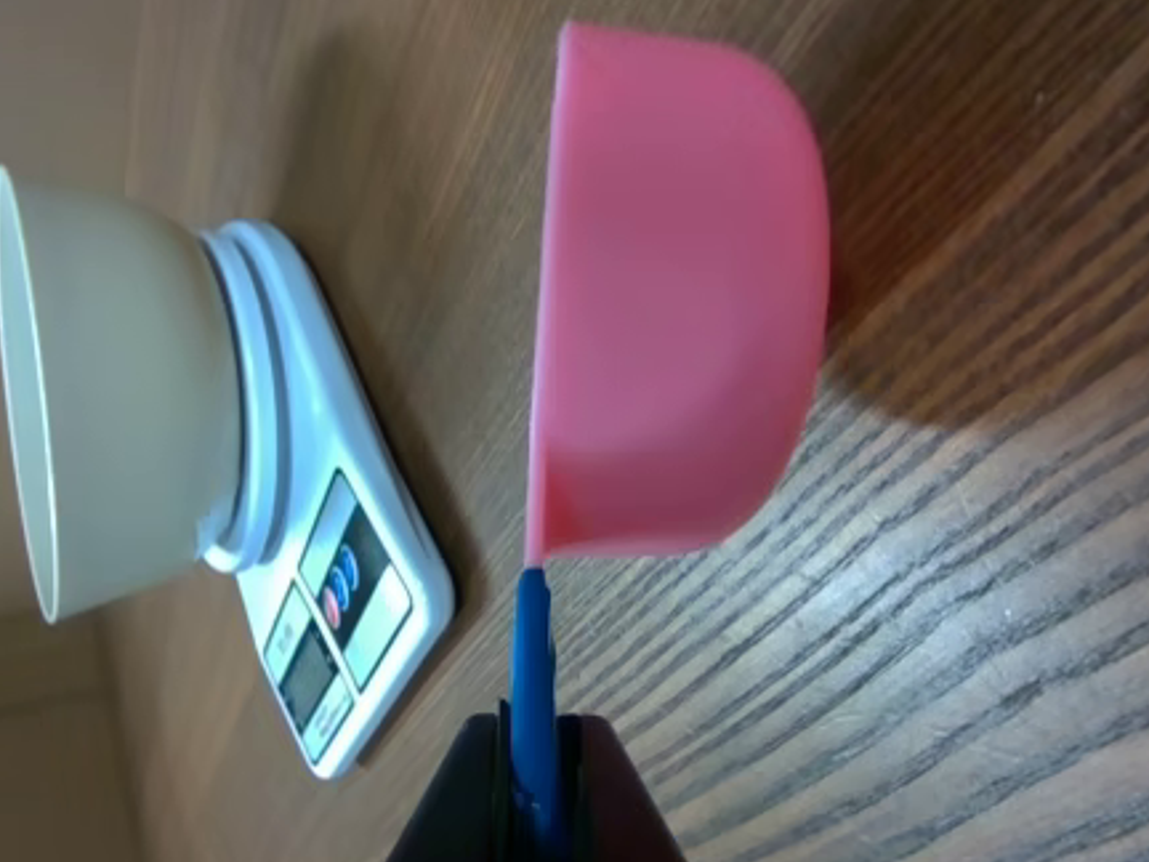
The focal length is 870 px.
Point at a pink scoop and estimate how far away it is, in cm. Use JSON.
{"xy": [684, 272], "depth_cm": 9.5}
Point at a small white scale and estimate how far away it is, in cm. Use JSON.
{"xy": [328, 552], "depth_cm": 30.2}
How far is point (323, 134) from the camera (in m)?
0.323
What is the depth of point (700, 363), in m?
0.097
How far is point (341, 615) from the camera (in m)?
0.305
